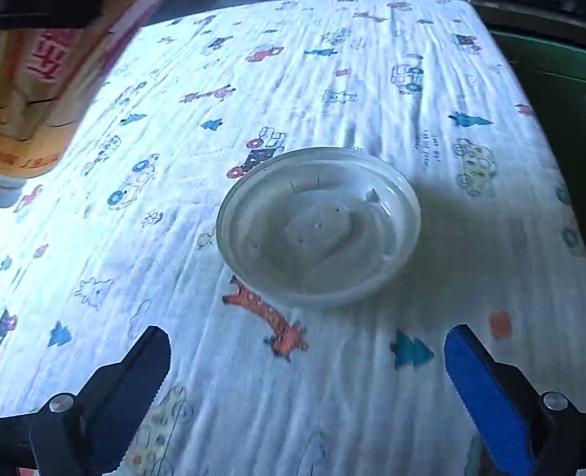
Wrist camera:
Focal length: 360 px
Prompt: What's the z-distance of point 34,200 from the camera?
A. 12.3 centimetres
B. 5.9 centimetres
C. 25.5 centimetres
Response: C. 25.5 centimetres

Prompt: Depth comparison between point 423,426 and point 427,142: which is farther?
A. point 427,142
B. point 423,426
Response: A. point 427,142

Prompt: What's the camera depth reading for point 580,307?
A. 12.6 centimetres
B. 21.8 centimetres
Response: A. 12.6 centimetres

Prompt: Depth estimate for point 345,405, please.
A. 36.8 centimetres
B. 21.6 centimetres
C. 12.7 centimetres
Response: C. 12.7 centimetres

Prompt: Which sits further from the lens, point 219,428 or point 379,74?
A. point 219,428
B. point 379,74
Response: B. point 379,74

Prompt: Straight-line distance, point 34,200 to point 219,428?
A. 10.3 centimetres
B. 26.1 centimetres
C. 16.4 centimetres
Response: B. 26.1 centimetres

